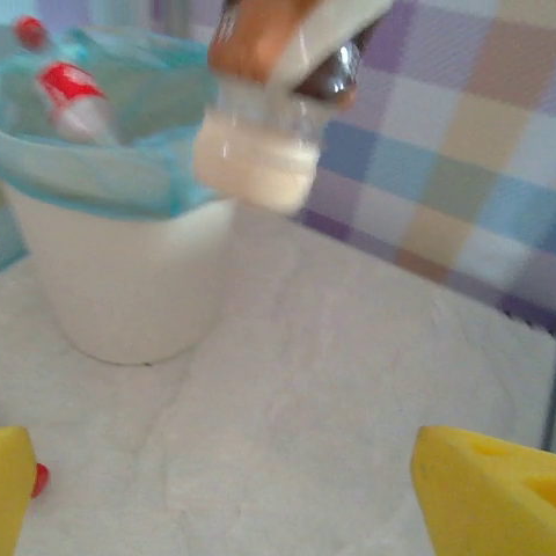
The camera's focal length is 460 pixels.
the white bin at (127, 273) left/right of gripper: left
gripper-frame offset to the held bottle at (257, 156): 0.3 in to the right, then 2.0 in up, then 1.8 in forward
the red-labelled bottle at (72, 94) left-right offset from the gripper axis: 5.5 in to the left
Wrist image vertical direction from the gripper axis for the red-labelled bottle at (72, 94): up
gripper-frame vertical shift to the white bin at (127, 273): 4.5 in down
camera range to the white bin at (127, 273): 17.2 in
